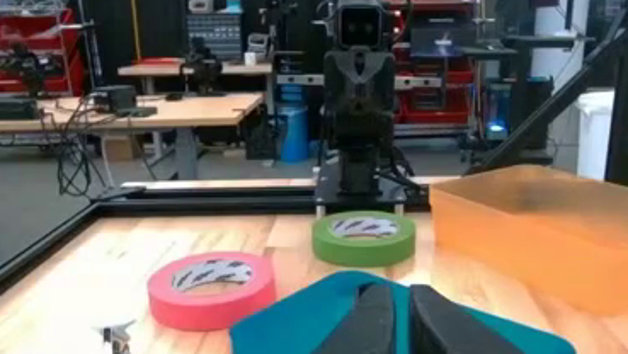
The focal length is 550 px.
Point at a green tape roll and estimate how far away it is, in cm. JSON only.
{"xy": [376, 252], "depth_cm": 59.1}
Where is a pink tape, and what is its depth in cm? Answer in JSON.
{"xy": [184, 312], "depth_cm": 47.0}
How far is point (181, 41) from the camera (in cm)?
441.3
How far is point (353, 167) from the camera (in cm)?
74.5
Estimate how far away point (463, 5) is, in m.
3.912
